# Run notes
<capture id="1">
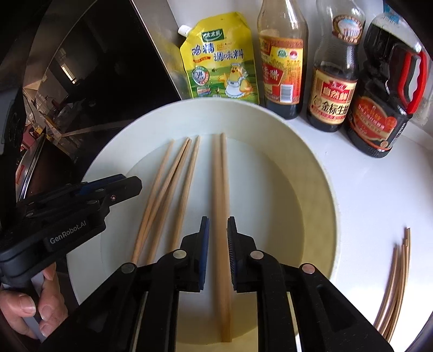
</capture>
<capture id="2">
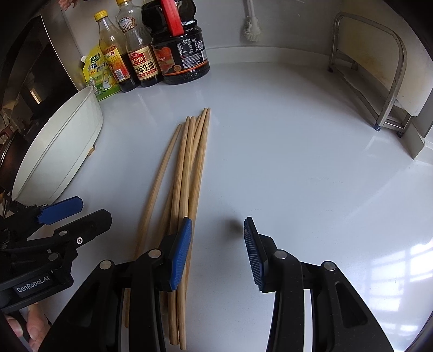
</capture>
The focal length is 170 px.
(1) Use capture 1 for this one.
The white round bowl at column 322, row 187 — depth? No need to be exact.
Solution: 11 centimetres
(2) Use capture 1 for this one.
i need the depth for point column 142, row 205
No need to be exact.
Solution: 20 centimetres
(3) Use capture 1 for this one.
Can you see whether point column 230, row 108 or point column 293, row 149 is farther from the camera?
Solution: Point column 230, row 108
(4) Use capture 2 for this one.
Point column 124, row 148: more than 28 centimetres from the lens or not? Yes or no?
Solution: No
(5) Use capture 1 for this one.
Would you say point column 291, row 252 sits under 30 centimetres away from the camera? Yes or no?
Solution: Yes
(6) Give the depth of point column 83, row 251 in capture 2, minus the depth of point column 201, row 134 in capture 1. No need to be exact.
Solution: -8 centimetres
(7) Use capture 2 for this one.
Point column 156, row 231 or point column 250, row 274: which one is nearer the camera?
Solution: Point column 250, row 274
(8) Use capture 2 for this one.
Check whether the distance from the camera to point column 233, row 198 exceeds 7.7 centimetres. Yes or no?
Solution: Yes
